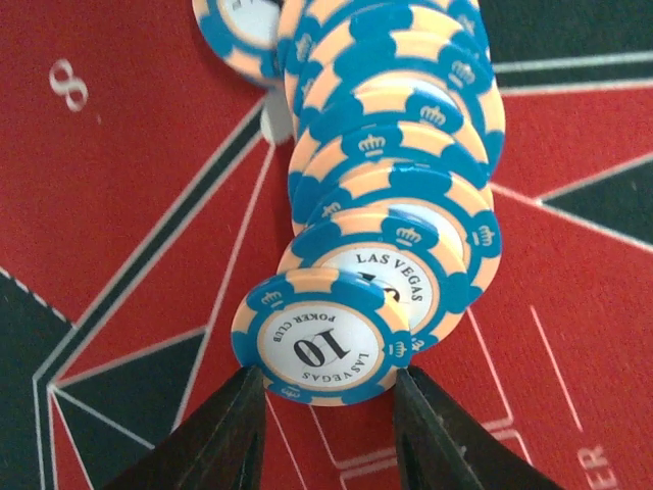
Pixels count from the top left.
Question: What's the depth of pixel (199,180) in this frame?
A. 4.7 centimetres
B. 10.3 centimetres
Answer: B

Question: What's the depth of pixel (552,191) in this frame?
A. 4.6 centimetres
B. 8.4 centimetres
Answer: B

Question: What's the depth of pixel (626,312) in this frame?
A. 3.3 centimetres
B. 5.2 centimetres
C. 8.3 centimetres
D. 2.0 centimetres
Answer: C

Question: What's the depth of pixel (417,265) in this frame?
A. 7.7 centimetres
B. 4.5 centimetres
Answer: A

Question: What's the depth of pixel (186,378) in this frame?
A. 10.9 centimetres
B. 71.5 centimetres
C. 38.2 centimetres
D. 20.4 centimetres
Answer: A

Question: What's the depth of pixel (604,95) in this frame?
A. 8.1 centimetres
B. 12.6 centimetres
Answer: A

